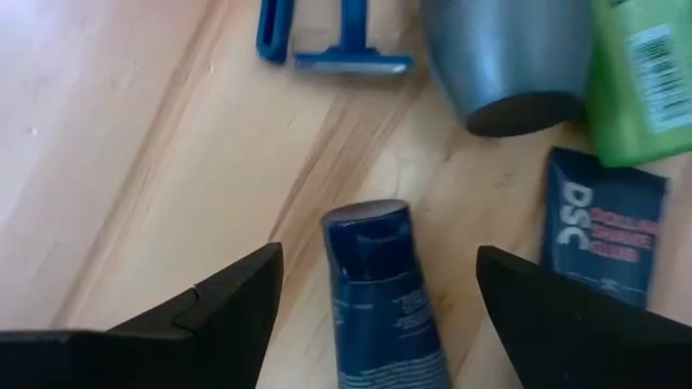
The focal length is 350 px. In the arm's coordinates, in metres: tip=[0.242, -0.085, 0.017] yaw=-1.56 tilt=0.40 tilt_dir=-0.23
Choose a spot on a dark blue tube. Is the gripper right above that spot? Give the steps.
Dark blue tube: at (381, 297)
Going straight down, the gripper lands at: (381, 259)
Offset right in the image ≈ -0.001 m
Offset up in the image ≈ -0.011 m
Image right, in the arm's axes = (cos(yaw), sin(yaw)) = (cos(-1.56), sin(-1.56)) = (0.011, -1.000)
Image up, in the arm's axes = (-sin(yaw), cos(yaw)) = (1.000, 0.011)
Move = offset right * image right + offset up * image up = -0.001 * (0.011, -1.000) + (-0.011) * (1.000, 0.011) = (-0.011, 0.001) m
New position = tip + move = (0.242, -0.085) + (-0.011, 0.001) = (0.231, -0.084) m
Length of the move = sqrt((-0.011)^2 + 0.001^2) = 0.011 m
Lined up (within 0.02 m)? 0.011 < 0.02, so yes
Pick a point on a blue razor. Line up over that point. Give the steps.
Blue razor: at (351, 49)
Going straight down, the gripper lands at: (381, 259)
Offset right in the image ≈ -0.009 m
Offset up in the image ≈ 0.068 m
Image right, in the arm's axes = (cos(yaw), sin(yaw)) = (cos(-1.56), sin(-1.56)) = (0.011, -1.000)
Image up, in the arm's axes = (-sin(yaw), cos(yaw)) = (1.000, 0.011)
Move = offset right * image right + offset up * image up = -0.009 * (0.011, -1.000) + 0.068 * (1.000, 0.011) = (0.068, 0.010) m
New position = tip + move = (0.242, -0.085) + (0.068, 0.010) = (0.310, -0.075) m
Length of the move = sqrt(0.068^2 + 0.010^2) = 0.069 m
Lined up before the move (within 0.02 m)? 0.069 >= 0.02, so no
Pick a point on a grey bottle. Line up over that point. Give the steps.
Grey bottle: at (503, 59)
Going straight down, the gripper lands at: (381, 259)
Offset right in the image ≈ 0.030 m
Offset up in the image ≈ 0.056 m
Image right, in the arm's axes = (cos(yaw), sin(yaw)) = (cos(-1.56), sin(-1.56)) = (0.011, -1.000)
Image up, in the arm's axes = (-sin(yaw), cos(yaw)) = (1.000, 0.011)
Move = offset right * image right + offset up * image up = 0.030 * (0.011, -1.000) + 0.056 * (1.000, 0.011) = (0.056, -0.029) m
New position = tip + move = (0.242, -0.085) + (0.056, -0.029) = (0.298, -0.114) m
Length of the move = sqrt(0.056^2 + (-0.029)^2) = 0.063 m
Lined up before the move (within 0.02 m)? 0.063 >= 0.02, so no
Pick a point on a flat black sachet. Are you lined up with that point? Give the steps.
Flat black sachet: at (600, 233)
Going straight down, the gripper lands at: (381, 259)
Offset right in the image ≈ 0.080 m
Offset up in the image ≈ 0.007 m
Image right, in the arm's axes = (cos(yaw), sin(yaw)) = (cos(-1.56), sin(-1.56)) = (0.011, -1.000)
Image up, in the arm's axes = (-sin(yaw), cos(yaw)) = (1.000, 0.011)
Move = offset right * image right + offset up * image up = 0.080 * (0.011, -1.000) + 0.007 * (1.000, 0.011) = (0.008, -0.080) m
New position = tip + move = (0.242, -0.085) + (0.008, -0.080) = (0.250, -0.165) m
Length of the move = sqrt(0.008^2 + (-0.080)^2) = 0.080 m
Lined up (within 0.02 m)? 0.080 >= 0.02, so no
